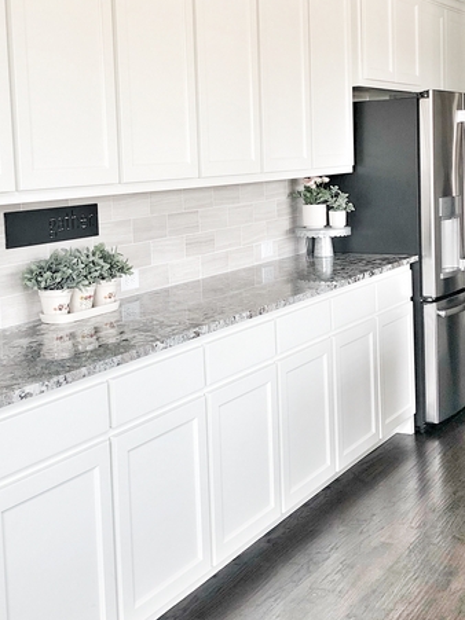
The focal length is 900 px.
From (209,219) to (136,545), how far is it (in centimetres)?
171

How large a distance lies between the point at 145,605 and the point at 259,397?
828 millimetres

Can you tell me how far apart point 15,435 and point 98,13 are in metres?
1.36

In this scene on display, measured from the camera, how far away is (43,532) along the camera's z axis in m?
2.28

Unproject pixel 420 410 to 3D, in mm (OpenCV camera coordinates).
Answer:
(949, 502, 4669)

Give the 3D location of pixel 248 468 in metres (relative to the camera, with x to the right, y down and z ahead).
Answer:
(0.05, 0.54, 3.18)

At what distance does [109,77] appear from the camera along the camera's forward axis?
2819 millimetres

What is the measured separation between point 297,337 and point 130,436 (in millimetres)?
1060

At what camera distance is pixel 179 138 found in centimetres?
319

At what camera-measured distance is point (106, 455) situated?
2.49m

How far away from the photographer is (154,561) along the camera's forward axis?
2719 mm

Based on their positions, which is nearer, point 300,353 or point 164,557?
point 164,557

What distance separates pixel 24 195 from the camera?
8.38 ft

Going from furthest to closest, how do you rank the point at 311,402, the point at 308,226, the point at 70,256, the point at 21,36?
the point at 308,226, the point at 311,402, the point at 70,256, the point at 21,36

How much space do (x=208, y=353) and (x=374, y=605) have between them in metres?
0.96

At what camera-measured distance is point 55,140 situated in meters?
2.63

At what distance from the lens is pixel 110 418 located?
250cm

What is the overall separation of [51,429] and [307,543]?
146cm

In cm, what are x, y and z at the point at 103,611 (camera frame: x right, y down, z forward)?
(-35, 81, 253)

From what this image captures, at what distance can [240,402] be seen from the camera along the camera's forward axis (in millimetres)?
3101

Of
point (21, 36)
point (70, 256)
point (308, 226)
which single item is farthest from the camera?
point (308, 226)

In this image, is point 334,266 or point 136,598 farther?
point 334,266

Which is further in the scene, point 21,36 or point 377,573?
point 377,573
